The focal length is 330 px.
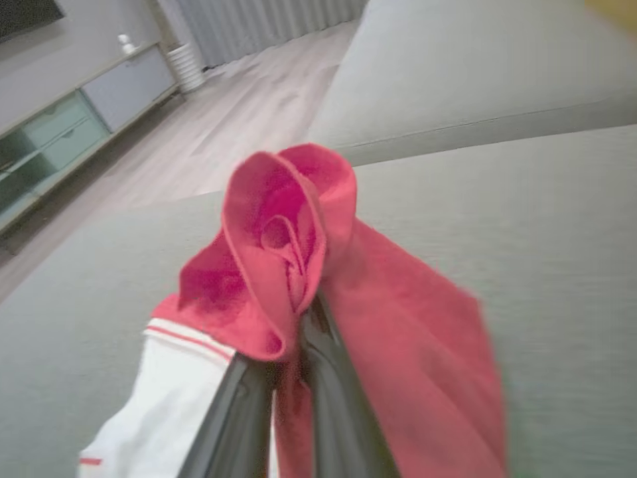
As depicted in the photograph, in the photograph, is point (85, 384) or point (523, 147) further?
point (523, 147)

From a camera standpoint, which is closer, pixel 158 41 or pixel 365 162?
pixel 365 162

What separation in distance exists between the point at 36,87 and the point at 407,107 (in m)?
2.493

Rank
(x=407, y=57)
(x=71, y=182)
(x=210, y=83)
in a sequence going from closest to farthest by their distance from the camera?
(x=407, y=57) < (x=71, y=182) < (x=210, y=83)

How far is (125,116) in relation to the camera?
90.17 inches

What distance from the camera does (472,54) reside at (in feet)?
2.001

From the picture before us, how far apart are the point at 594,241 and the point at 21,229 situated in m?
2.599

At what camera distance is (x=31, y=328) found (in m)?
0.362

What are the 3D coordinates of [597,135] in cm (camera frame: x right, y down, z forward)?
(27.6, -10.2, 34.7)

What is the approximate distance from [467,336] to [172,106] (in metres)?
3.362

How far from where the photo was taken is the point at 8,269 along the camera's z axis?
1.478m

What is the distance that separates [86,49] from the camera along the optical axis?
2.287 m

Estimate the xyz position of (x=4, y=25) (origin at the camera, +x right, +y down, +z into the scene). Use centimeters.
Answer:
(-185.9, -128.1, 177.0)

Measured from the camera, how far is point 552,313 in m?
0.206

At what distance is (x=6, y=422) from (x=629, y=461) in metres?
0.472

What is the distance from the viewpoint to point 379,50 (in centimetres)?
81.1

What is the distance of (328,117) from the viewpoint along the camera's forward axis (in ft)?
2.096

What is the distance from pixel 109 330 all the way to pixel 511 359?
34.9 cm

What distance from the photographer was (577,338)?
0.626 feet

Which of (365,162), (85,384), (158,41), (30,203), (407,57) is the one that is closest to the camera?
(85,384)

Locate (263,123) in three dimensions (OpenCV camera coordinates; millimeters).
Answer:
(-307, -628, 1813)

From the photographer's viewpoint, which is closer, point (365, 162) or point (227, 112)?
point (365, 162)

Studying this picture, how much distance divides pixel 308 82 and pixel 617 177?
2089 millimetres
